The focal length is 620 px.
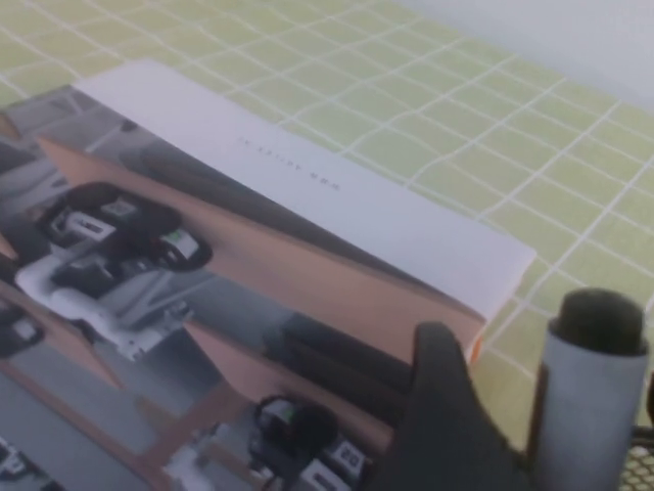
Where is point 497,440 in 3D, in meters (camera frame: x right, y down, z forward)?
(0.021, 0.022, 0.072)

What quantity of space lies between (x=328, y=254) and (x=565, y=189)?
0.243m

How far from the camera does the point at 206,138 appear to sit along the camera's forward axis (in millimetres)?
267

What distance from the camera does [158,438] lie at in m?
0.157

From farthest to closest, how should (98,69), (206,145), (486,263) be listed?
(98,69), (206,145), (486,263)

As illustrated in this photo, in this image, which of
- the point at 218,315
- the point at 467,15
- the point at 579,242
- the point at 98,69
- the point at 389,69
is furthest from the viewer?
the point at 467,15

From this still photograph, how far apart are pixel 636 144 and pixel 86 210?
406 mm

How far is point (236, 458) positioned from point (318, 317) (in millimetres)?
55

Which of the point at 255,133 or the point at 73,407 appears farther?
the point at 255,133

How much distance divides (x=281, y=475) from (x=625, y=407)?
8.7 centimetres

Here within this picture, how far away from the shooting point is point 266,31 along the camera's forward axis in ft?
1.669

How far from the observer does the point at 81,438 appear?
155 mm

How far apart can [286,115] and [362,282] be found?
0.768ft

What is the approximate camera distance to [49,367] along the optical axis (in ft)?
0.555

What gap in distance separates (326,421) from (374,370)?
0.077 ft

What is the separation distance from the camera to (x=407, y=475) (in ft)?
0.204

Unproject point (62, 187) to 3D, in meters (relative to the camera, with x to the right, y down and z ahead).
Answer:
(-0.094, -0.024, 0.229)

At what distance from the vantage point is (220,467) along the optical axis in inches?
6.01

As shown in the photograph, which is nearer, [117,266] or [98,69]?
[117,266]

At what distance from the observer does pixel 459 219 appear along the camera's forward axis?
0.244 metres

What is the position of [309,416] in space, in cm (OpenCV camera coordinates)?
(-0.3, 4.4, 16.7)

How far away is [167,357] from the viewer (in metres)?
0.176

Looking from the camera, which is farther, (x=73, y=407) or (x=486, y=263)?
(x=486, y=263)
